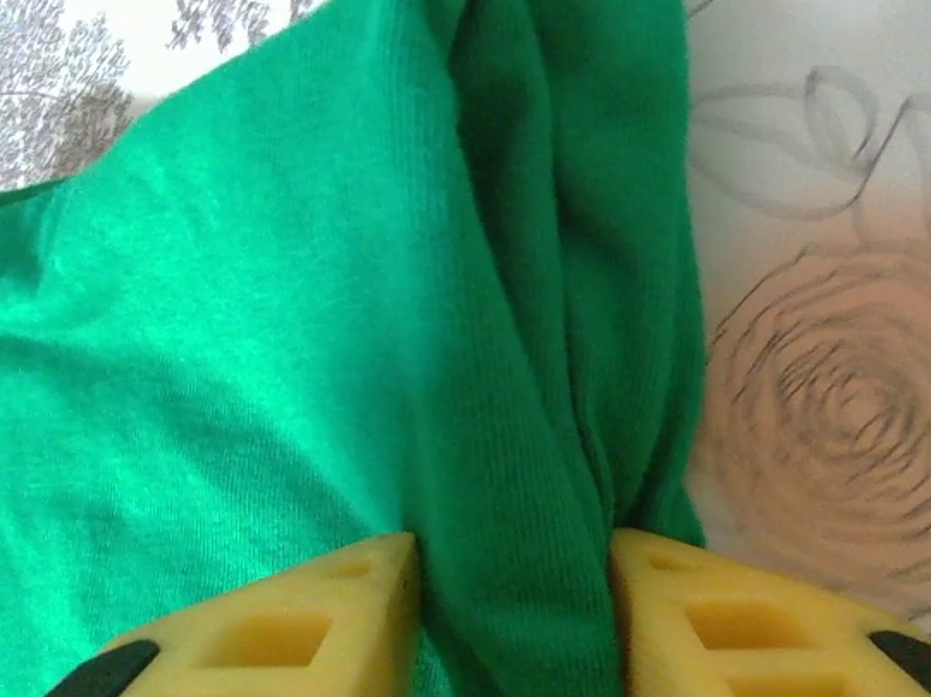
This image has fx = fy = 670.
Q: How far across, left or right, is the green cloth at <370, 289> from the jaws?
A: 1.9 centimetres left
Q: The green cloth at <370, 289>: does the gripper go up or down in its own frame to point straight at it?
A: up
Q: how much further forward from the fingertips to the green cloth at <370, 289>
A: 1.5 centimetres
